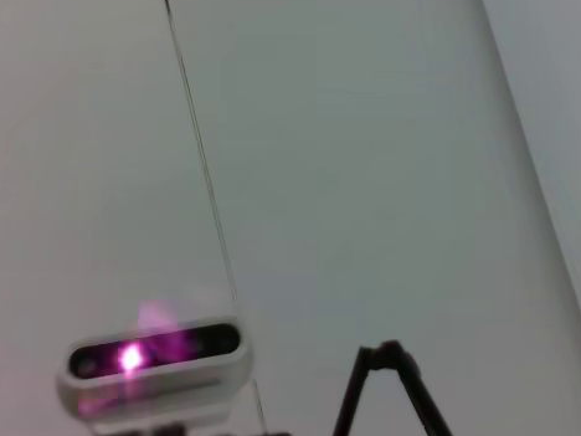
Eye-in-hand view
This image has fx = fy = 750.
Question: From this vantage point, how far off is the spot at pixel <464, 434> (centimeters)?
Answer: 76.9 cm

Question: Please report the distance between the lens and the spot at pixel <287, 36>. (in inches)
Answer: 32.0 in

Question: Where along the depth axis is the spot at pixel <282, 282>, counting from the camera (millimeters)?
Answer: 771 mm

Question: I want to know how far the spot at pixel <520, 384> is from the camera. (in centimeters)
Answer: 78.3 cm

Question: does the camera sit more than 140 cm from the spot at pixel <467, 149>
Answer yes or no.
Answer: No

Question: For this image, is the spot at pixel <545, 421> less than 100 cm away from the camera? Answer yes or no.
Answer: Yes

